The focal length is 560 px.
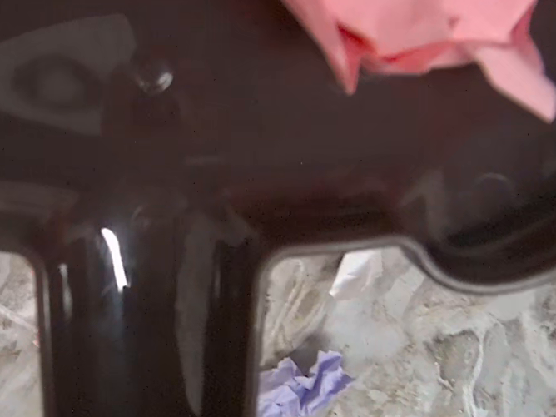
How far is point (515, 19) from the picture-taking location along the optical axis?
7.8 centimetres

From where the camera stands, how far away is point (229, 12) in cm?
7.1

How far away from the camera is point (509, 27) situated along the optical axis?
7.8cm

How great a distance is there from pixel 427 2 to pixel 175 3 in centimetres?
3.0

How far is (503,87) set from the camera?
79mm

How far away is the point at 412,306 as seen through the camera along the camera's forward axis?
0.412m

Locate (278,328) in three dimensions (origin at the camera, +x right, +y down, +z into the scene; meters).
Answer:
(-0.004, 0.079, 0.397)

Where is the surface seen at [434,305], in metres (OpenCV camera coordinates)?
(0.099, 0.063, 0.414)

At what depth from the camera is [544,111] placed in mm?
81

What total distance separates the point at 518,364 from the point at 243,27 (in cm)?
39.6

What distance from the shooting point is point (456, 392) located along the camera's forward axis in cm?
40.7

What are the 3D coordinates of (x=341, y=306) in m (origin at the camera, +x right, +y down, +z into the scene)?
(0.039, 0.065, 0.405)

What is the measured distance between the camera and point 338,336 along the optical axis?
40.2 cm

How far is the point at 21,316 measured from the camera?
37.2cm
